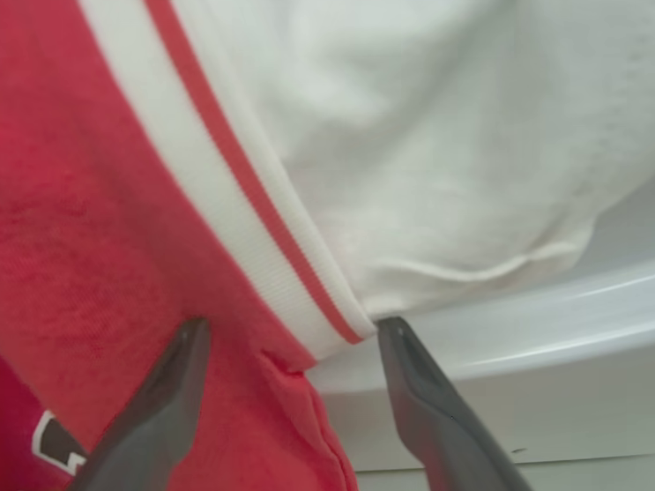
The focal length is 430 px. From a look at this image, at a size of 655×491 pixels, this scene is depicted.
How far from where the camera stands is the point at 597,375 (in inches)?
5.46

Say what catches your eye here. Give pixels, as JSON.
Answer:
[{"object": "clothes", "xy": [33, 208]}]

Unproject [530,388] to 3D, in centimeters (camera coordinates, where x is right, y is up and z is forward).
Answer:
(6.6, -4.7, 14.4)

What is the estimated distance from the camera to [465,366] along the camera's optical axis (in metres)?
0.127

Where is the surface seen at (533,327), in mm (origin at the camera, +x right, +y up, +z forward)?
(57, -23, 123)

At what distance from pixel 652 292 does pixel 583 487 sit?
0.278 m

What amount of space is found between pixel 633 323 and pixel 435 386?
6.9cm

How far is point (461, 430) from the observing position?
0.073 metres

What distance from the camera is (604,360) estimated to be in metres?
0.127

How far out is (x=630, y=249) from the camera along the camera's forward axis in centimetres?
11.1

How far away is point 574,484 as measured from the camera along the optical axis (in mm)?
314

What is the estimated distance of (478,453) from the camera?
69mm

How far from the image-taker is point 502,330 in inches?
4.92
